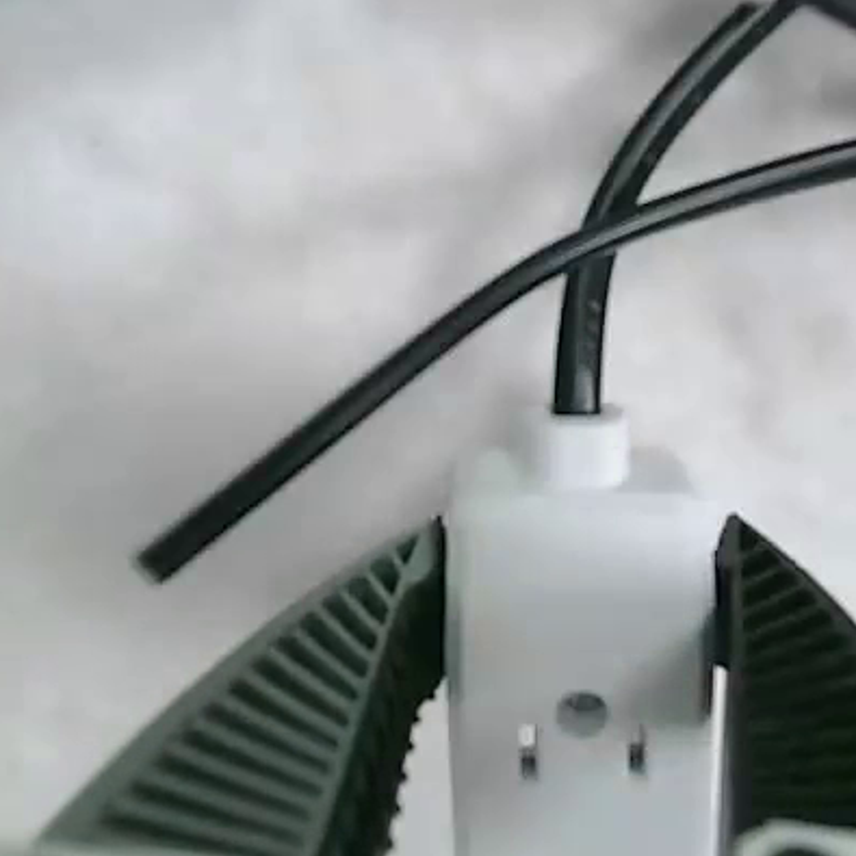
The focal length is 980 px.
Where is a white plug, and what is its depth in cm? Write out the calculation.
Location: (584, 534)
Edges: (447, 647), (709, 647)
Apparent span = 709 - 447 = 262 px
Real span: about 2.9 cm
Distance from the camera = focal length * real span / apparent span = 980 * 2.9 / 262 = 10.8 cm
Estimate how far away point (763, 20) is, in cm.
10.8
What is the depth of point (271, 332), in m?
0.125
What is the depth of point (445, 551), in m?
0.120
